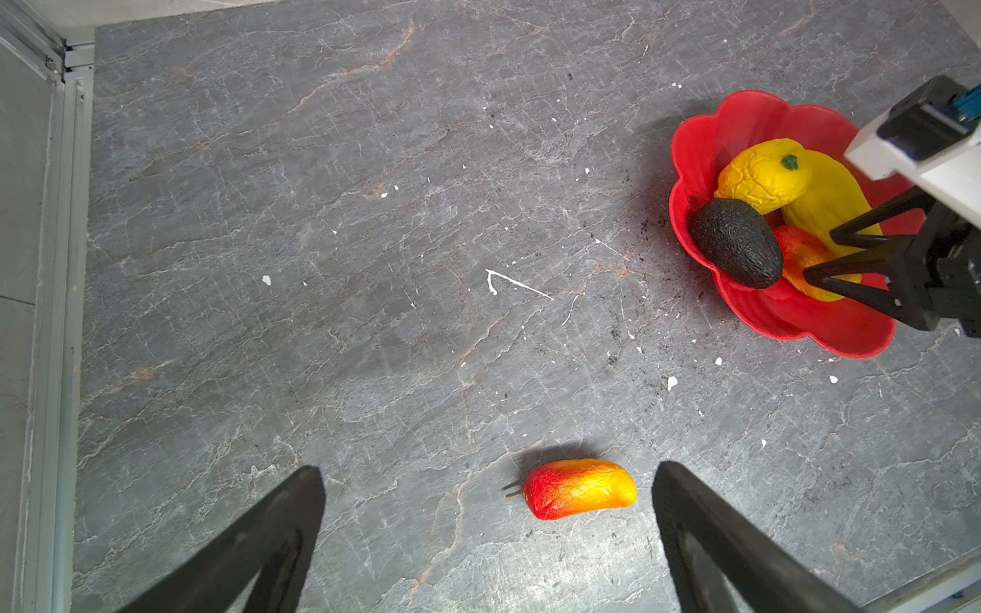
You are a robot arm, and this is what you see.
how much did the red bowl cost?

i can't tell its price from a photo.

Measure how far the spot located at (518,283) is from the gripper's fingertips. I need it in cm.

24.4 centimeters.

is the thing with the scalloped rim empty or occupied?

occupied

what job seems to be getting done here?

gathering fake produce into a bowl

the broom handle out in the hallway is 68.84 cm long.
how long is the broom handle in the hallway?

68.84 cm

